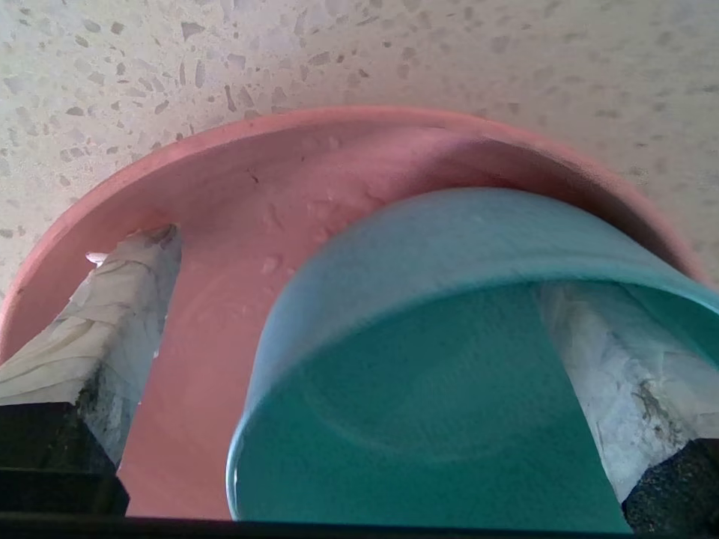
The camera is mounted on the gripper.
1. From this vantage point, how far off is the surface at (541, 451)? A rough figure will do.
I'd estimate 6 in.
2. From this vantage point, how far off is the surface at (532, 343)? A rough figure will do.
I'd estimate 6 in.
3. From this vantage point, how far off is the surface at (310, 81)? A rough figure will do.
I'd estimate 4 in.
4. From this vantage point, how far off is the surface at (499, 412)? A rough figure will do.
I'd estimate 6 in.
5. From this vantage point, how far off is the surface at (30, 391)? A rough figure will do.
I'd estimate 3 in.
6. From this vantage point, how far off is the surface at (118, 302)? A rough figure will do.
I'd estimate 3 in.
